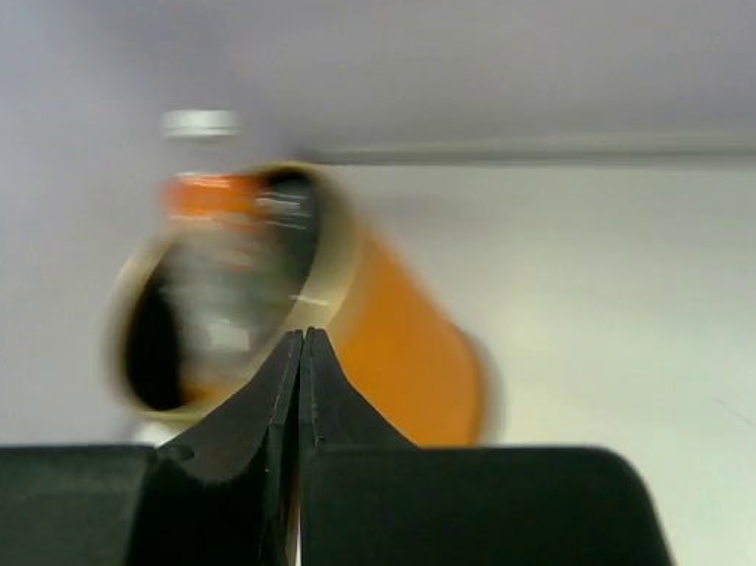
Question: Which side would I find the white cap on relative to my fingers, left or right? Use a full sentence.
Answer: The white cap lies to the gripper's left.

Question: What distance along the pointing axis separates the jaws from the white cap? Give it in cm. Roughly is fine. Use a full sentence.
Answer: Along the gripper's pointing direction, the white cap lies ahead of the fingertips by 25 cm.

